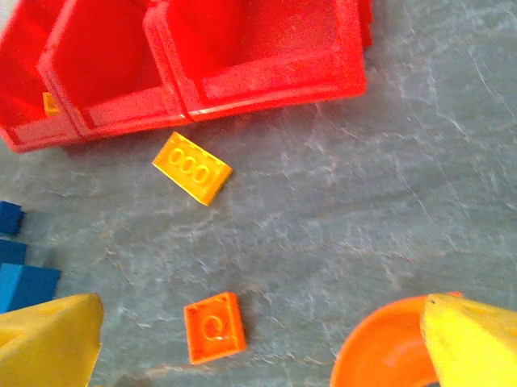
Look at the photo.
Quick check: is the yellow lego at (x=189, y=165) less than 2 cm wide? no
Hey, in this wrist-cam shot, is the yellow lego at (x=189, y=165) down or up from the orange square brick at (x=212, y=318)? up
